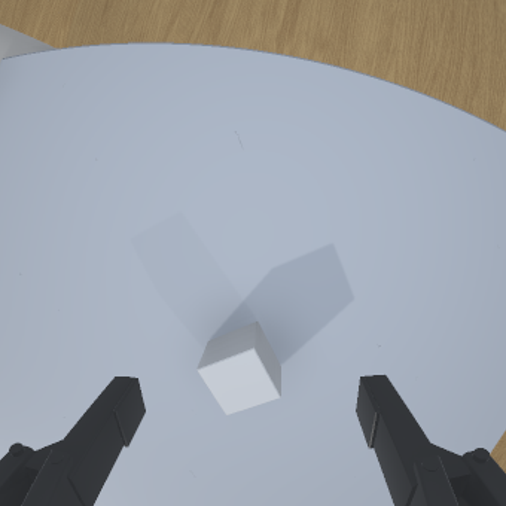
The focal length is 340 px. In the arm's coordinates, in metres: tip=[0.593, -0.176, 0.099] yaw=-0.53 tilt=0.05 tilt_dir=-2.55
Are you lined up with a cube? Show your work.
Cube: at (241, 369)
Spot straight below the gripper: (262, 290)
Error right in the image ≈ -0.011 m
Error up in the image ≈ -0.038 m
Image right, in the arm's axes = (cos(yaw), sin(yaw)) = (cos(-0.53), sin(-0.53)) = (0.863, -0.506)
Image up, in the arm's axes = (-sin(yaw), cos(yaw)) = (0.506, 0.863)
Move = error right × image right + error up × image up = -0.011 × (0.863, -0.506) + (-0.038) × (0.506, 0.863) = (-0.029, -0.027) m
Target = tip + move = (0.593, -0.176) + (-0.029, -0.027) = (0.564, -0.203) m
Length of the move = √((-0.029)² + (-0.027)²) = 0.040 m
Lined up (within 0.02 m)? 0.040 ≥ 0.02, so no
